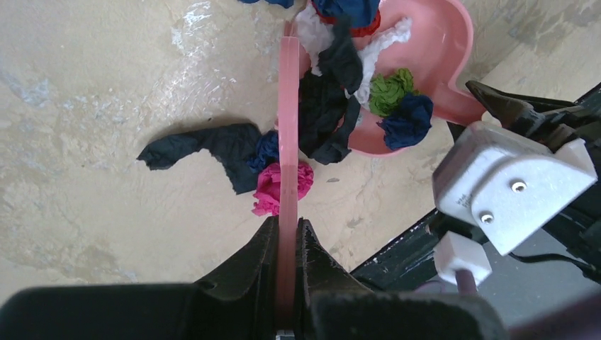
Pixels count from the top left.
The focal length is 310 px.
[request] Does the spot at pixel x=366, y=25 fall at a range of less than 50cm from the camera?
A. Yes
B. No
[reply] A.
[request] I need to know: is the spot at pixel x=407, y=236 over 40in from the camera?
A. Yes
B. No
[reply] B.
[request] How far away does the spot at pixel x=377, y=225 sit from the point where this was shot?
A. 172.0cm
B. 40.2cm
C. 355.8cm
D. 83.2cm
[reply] B.
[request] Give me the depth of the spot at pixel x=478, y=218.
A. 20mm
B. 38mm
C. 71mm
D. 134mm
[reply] D.
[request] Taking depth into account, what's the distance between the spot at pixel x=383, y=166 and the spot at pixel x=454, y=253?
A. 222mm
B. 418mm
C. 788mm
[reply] A.
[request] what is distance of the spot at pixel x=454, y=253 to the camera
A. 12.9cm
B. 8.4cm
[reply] A.
